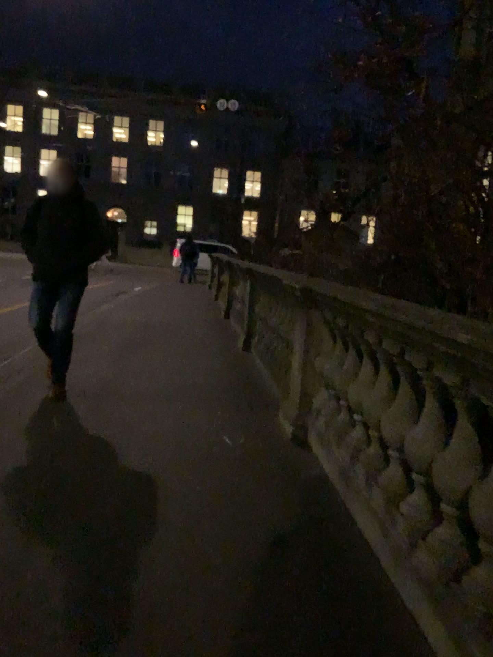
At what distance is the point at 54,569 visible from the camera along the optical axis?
2.13m

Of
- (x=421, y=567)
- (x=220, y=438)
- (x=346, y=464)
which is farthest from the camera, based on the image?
(x=220, y=438)

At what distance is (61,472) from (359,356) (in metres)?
1.78

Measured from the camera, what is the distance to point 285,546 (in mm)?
2373

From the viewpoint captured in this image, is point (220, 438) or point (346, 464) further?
point (220, 438)

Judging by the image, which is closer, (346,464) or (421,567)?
(421,567)

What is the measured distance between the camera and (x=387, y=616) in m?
1.96

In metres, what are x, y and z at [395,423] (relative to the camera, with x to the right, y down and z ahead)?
(0.67, 0.46, 2.48)

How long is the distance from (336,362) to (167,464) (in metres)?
1.20

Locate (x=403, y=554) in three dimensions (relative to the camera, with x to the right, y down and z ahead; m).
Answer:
(0.61, 0.91, 2.14)

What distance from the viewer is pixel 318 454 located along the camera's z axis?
3262 millimetres

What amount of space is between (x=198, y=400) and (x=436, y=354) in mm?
2843

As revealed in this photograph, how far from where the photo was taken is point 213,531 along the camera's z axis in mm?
2469

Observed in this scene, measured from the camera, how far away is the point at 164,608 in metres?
1.93

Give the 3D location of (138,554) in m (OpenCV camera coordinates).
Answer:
(-0.44, 0.96, 2.26)

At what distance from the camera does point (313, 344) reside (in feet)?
12.7

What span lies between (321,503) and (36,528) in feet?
4.47

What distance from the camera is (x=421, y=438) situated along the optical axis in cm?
217

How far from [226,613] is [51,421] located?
7.53 ft

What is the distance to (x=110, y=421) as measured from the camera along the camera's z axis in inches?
153

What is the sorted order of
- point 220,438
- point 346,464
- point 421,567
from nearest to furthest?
1. point 421,567
2. point 346,464
3. point 220,438

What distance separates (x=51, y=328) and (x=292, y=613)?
312 cm
